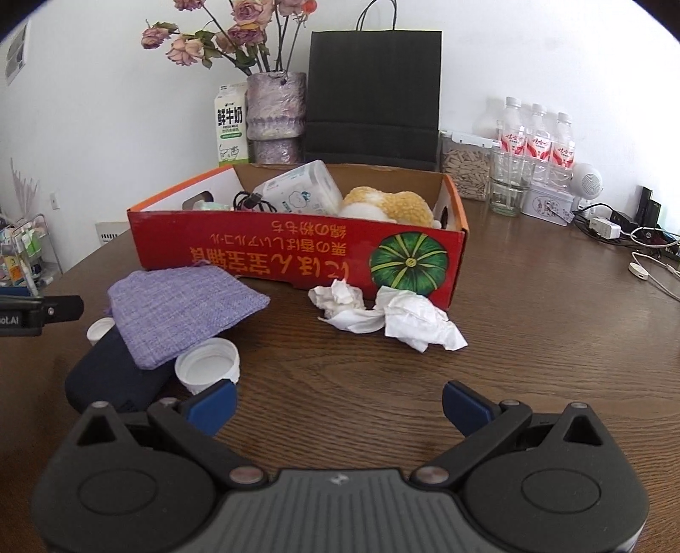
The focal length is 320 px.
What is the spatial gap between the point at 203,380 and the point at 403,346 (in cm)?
13.3

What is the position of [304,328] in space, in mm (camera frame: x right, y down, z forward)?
(-26, 16, 231)

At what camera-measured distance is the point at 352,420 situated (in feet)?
0.550

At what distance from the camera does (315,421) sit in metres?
0.167

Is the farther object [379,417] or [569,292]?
[569,292]

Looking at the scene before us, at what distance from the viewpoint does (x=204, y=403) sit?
0.099 m

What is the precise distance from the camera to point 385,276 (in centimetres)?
24.2

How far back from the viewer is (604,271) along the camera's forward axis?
33.3 cm

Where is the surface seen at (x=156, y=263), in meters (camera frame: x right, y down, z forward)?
(-0.198, -0.046, 0.297)

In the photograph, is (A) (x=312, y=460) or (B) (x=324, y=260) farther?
(B) (x=324, y=260)

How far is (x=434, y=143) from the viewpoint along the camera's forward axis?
49.9 centimetres

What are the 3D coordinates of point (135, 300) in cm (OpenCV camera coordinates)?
(-15.3, -0.5, 20.1)

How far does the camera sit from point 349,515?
4.5 cm

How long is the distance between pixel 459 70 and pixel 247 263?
603 millimetres

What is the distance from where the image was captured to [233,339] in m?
0.220

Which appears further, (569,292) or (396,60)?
(396,60)

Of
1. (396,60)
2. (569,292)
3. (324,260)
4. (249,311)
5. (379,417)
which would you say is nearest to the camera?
(379,417)

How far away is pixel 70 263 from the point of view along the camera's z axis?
119.1 cm

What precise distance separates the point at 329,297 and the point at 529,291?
0.206 m

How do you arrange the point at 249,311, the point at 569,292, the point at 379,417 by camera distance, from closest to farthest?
the point at 379,417, the point at 249,311, the point at 569,292

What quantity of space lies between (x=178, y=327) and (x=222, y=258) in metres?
0.109

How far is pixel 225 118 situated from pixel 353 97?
290mm

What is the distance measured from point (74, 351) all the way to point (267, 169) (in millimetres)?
365
